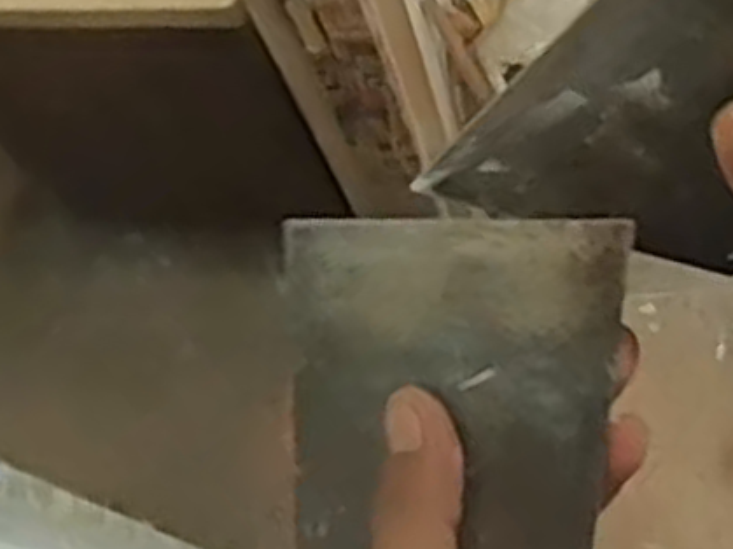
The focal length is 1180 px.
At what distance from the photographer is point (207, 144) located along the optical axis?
2422 mm

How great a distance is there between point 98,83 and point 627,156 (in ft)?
7.034

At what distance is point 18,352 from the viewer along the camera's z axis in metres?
2.580

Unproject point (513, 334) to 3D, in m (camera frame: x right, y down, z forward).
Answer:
(0.041, 0.017, 0.336)

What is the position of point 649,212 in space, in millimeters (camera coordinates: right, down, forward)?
(78, -17, 325)

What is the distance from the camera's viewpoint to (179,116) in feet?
7.854

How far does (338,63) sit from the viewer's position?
1.618 meters

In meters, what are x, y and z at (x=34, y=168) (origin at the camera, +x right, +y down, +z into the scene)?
(-0.591, -0.209, 2.434)

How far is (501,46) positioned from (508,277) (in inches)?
61.26

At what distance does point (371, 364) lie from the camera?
0.349 m

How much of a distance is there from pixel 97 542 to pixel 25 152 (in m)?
1.710

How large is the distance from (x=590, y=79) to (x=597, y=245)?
0.191ft

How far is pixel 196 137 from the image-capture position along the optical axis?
2.419m

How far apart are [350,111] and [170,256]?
91.0cm

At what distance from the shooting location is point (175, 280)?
255.4cm

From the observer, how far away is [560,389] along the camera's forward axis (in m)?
0.331

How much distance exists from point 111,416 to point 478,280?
2.376 m

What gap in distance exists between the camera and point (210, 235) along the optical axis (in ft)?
8.292
